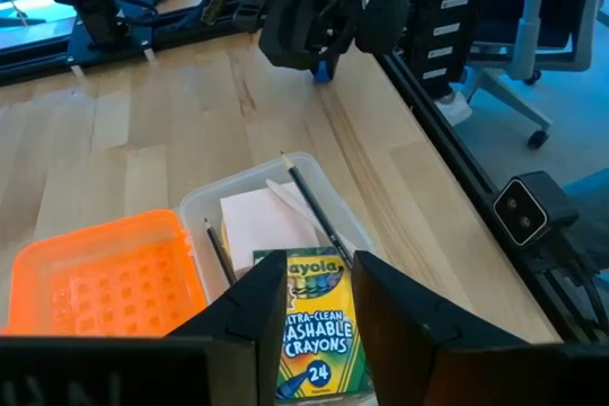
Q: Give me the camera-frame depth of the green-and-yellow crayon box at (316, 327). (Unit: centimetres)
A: 24.9 cm
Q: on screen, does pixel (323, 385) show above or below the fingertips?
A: below
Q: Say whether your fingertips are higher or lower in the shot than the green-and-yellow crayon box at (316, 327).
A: higher
